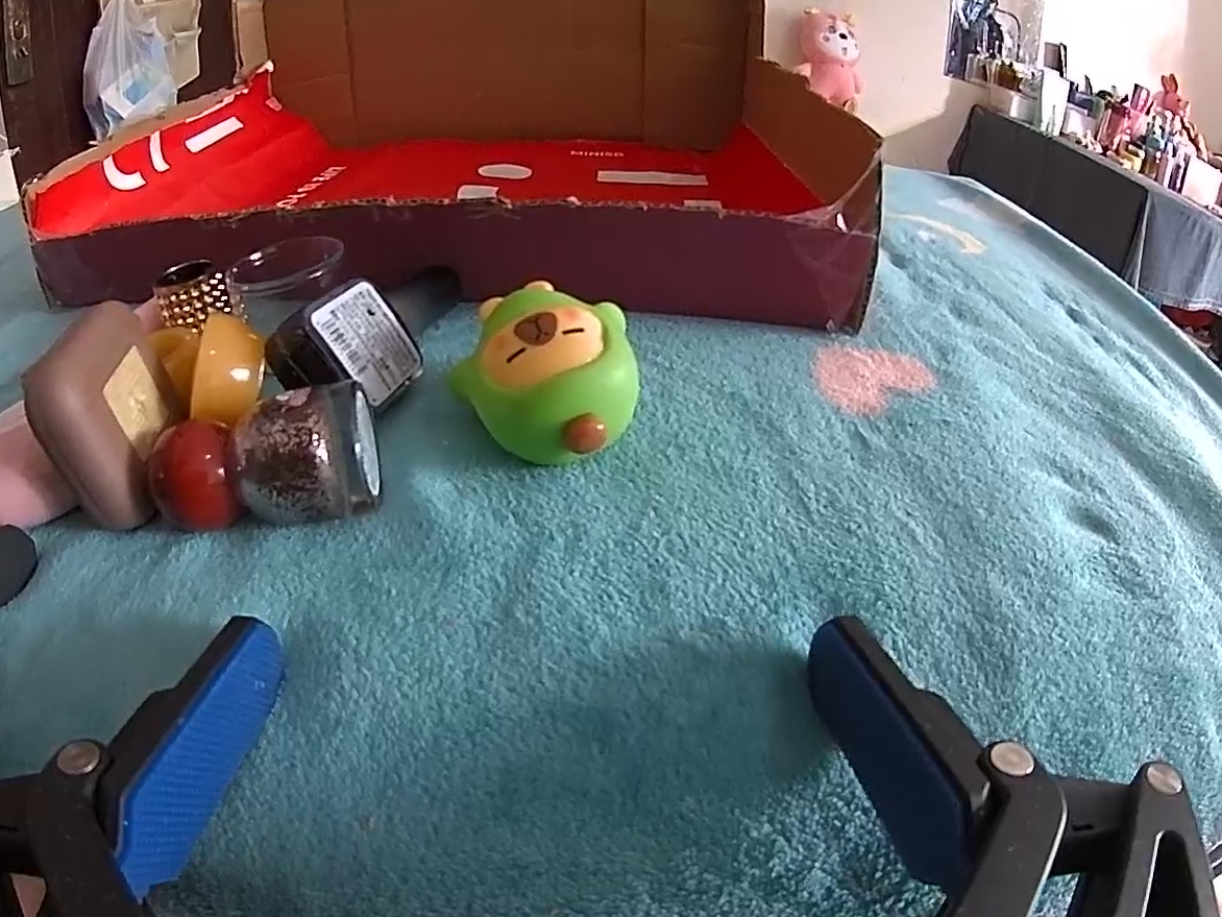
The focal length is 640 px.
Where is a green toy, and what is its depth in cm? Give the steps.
Pixel: (552, 384)
Endpoints: (471, 353), (637, 403)
Apparent span = √((637 - 471)² + (403 - 353)²) = 173 px
True span ≈ 4.1 cm
Distance = focal length × true span / apparent span = 640 × 4.1 / 173 = 15.2 cm
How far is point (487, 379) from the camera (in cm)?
14.7
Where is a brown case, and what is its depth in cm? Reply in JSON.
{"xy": [89, 415], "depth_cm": 11.6}
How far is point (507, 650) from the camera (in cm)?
11.4
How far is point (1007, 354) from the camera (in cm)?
20.4
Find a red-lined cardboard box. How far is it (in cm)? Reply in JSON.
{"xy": [541, 175], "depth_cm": 35.8}
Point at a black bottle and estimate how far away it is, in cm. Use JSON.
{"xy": [348, 341], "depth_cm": 15.8}
